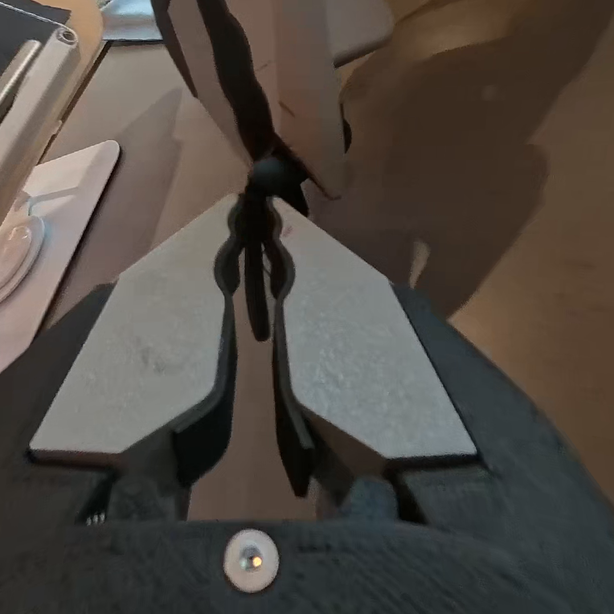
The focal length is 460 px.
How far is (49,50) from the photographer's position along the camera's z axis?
237 mm

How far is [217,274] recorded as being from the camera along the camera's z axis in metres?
0.097

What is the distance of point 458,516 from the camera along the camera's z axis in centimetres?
6.4

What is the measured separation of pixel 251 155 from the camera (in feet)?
0.493

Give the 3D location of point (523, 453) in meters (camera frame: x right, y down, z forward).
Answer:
(0.029, 0.019, 0.072)

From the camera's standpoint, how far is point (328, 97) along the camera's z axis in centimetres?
12.8

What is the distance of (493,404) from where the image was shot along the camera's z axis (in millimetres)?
78

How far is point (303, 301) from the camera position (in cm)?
9.2

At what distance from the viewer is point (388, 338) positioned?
8.7 centimetres

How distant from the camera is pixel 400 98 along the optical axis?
219 millimetres

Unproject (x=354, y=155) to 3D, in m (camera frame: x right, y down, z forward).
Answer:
(0.022, -0.076, 0.218)
